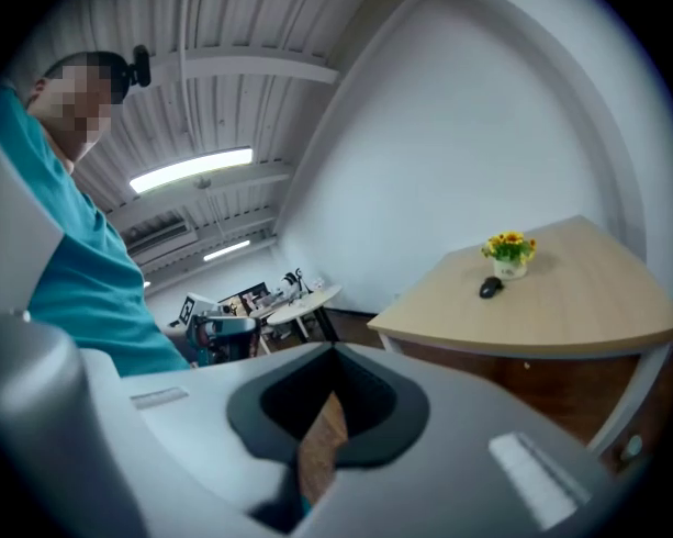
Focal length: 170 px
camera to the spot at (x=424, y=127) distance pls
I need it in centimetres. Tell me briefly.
Close to 93 cm.
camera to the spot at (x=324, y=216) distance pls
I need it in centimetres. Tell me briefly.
Close to 244 cm.
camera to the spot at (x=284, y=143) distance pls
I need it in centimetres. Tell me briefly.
Close to 210 cm.
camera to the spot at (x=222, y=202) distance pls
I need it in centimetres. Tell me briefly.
Close to 275 cm.
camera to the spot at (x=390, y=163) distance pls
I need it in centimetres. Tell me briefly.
Close to 130 cm.
